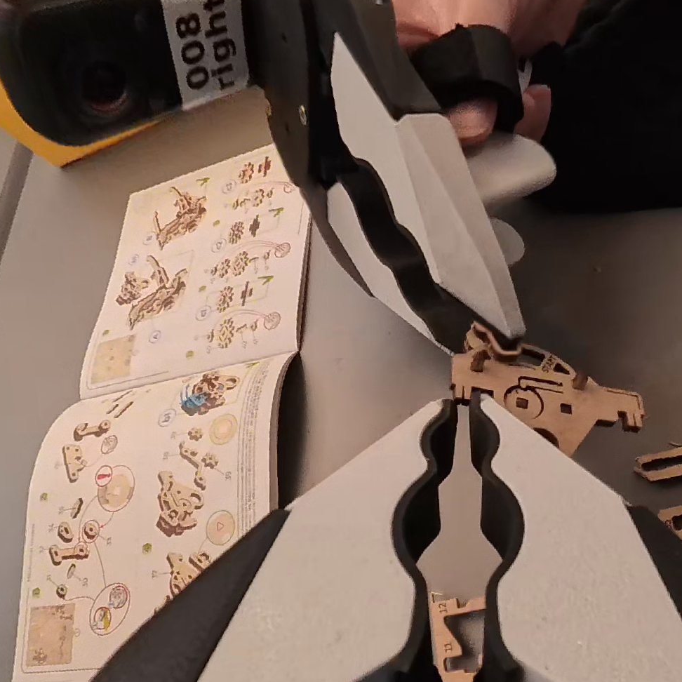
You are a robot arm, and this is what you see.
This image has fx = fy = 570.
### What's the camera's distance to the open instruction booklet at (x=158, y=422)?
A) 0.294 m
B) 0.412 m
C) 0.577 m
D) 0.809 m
A

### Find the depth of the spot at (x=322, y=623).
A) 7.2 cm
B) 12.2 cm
A

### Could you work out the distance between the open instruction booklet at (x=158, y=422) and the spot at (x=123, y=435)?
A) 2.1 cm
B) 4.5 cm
A

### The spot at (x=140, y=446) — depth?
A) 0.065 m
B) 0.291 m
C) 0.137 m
B

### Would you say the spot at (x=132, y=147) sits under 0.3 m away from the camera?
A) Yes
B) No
B

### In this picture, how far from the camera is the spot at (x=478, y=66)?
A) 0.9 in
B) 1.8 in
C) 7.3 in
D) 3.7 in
C

